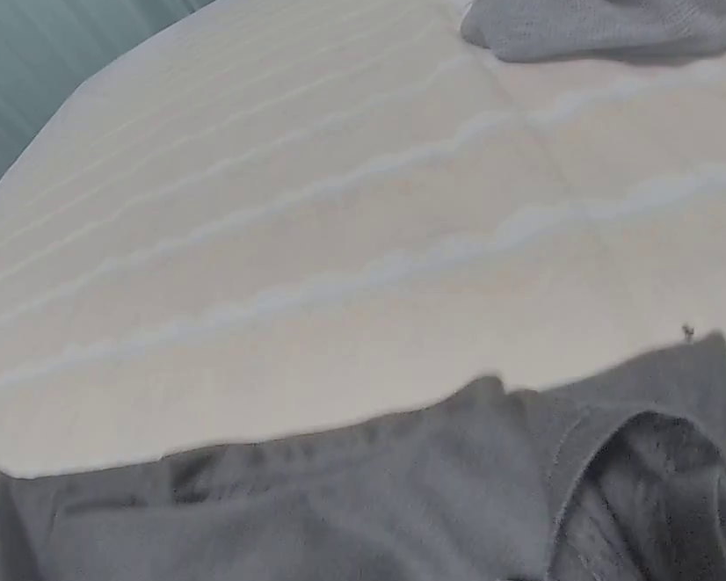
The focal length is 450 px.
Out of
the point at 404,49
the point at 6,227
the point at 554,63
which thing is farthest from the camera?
the point at 6,227

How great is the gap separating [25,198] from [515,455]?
2.366 ft

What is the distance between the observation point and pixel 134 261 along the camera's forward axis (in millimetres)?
284

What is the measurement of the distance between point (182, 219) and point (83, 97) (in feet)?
3.244

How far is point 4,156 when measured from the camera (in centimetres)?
166.4

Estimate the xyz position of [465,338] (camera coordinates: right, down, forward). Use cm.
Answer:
(3.6, 1.6, 16.1)

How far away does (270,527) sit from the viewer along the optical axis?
0.121 m

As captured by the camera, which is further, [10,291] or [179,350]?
[10,291]

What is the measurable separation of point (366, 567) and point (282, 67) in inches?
17.07

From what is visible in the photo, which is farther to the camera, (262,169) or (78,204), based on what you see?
(78,204)

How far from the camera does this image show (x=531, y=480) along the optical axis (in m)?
0.109

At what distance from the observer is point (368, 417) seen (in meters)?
0.146

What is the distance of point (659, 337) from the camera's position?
137 mm

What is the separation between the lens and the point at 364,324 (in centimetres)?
18.0

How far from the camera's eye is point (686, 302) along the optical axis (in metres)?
0.141

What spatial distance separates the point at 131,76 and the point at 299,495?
932 millimetres

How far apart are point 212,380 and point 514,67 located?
247mm

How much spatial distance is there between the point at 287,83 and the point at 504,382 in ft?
1.108

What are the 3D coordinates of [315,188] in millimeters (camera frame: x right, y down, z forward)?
(-26, -57, 256)

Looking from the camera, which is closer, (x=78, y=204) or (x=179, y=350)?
(x=179, y=350)

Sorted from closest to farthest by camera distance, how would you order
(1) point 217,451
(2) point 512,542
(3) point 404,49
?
1. (2) point 512,542
2. (1) point 217,451
3. (3) point 404,49

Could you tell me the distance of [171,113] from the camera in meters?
0.474

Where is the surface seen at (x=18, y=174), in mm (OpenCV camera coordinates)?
(-664, -259, 740)
